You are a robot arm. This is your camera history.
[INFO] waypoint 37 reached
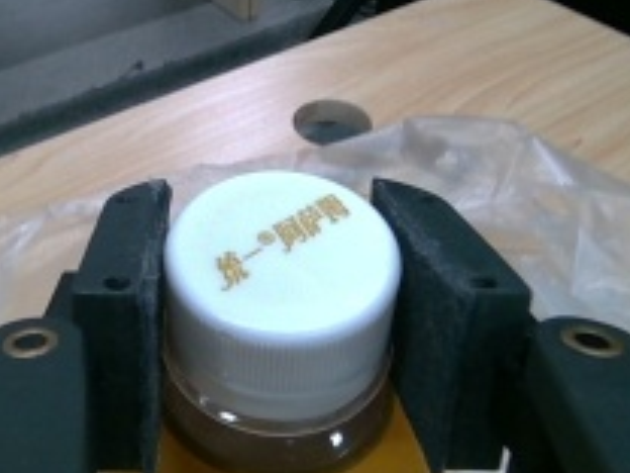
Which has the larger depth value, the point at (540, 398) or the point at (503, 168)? the point at (503, 168)
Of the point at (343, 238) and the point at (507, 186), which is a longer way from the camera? the point at (507, 186)
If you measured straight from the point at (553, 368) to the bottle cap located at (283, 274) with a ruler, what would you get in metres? about 0.030 m
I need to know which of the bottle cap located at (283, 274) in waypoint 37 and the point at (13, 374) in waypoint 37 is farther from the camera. the bottle cap located at (283, 274) in waypoint 37
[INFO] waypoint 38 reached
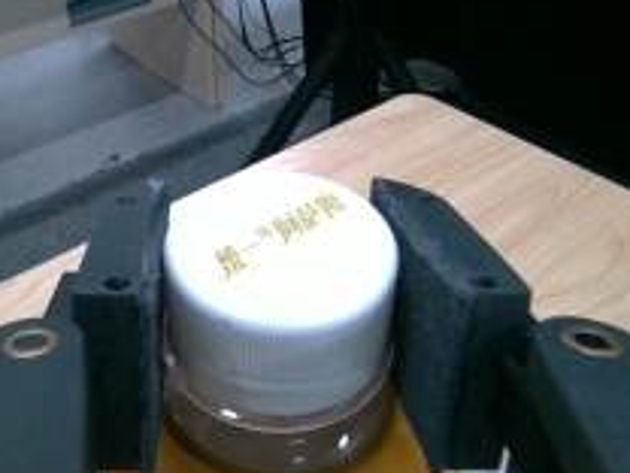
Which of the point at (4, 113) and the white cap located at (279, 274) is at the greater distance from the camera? the point at (4, 113)
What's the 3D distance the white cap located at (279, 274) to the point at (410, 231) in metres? about 0.019 m
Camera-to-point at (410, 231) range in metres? about 0.090 m
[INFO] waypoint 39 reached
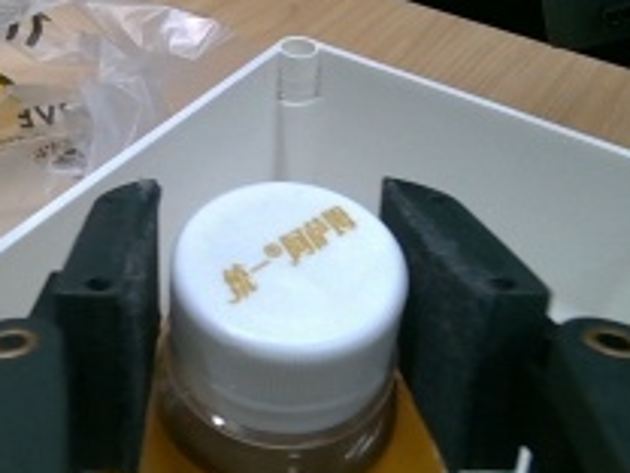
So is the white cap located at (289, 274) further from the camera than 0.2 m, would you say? no
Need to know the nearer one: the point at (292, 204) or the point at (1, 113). the point at (292, 204)
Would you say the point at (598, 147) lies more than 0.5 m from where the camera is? no
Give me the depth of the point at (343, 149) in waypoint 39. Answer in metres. about 0.317 m
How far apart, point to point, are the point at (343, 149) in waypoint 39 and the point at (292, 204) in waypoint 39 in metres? about 0.228 m
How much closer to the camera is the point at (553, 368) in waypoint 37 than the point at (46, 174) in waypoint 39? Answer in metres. 0.149 m
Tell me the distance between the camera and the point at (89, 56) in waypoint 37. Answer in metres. about 1.493 m
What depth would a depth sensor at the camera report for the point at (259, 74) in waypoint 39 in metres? about 0.284 m
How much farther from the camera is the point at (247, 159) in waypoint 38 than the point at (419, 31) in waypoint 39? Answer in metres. 1.103 m
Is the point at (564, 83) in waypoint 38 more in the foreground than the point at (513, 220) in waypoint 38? no
